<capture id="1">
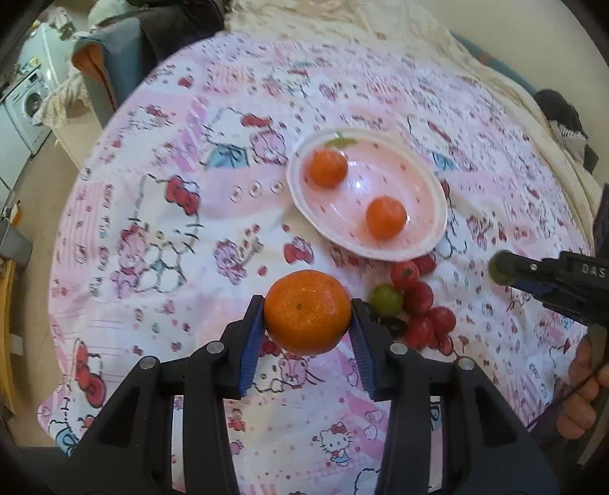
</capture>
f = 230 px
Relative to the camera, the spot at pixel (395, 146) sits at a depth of 29 centimetres.
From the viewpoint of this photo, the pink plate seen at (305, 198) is 24 centimetres away.
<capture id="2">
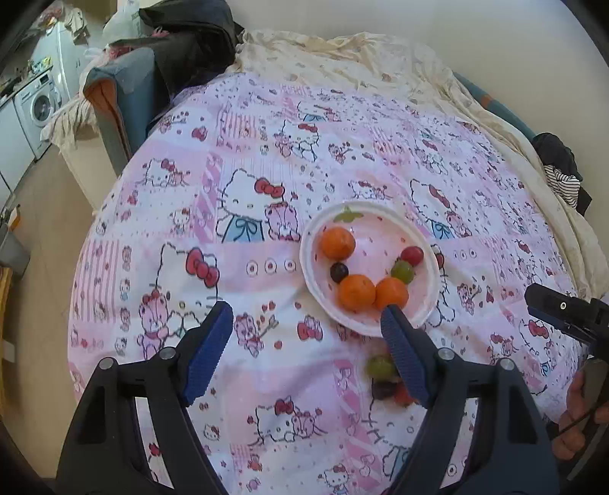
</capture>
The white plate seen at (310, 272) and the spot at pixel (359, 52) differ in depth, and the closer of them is the white plate seen at (310, 272).
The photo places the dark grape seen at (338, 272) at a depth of 28 centimetres.
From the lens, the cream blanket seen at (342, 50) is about 94 centimetres away.
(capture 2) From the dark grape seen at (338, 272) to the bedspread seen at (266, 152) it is 24 centimetres.
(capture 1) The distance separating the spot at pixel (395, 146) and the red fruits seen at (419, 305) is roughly 22 centimetres.
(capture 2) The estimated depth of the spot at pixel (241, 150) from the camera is 36 centimetres.
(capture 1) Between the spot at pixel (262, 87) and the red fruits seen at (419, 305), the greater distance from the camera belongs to the spot at pixel (262, 87).
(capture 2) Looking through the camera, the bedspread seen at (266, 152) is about 38 centimetres away.
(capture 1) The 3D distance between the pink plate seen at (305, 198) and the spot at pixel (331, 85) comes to 30 centimetres.
